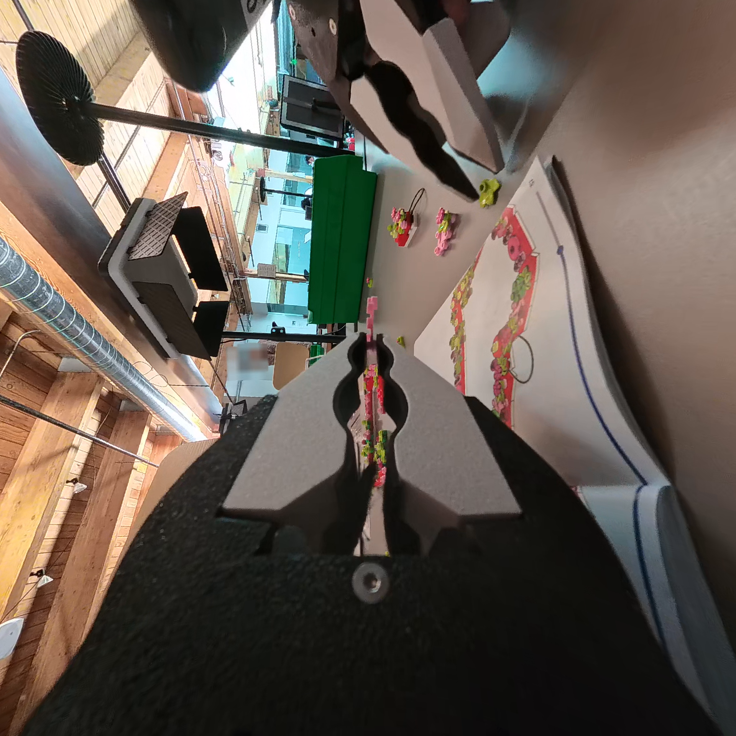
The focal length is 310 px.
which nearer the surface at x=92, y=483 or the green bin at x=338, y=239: the green bin at x=338, y=239
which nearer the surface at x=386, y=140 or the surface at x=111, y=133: the surface at x=386, y=140
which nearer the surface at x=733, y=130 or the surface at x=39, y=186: the surface at x=733, y=130
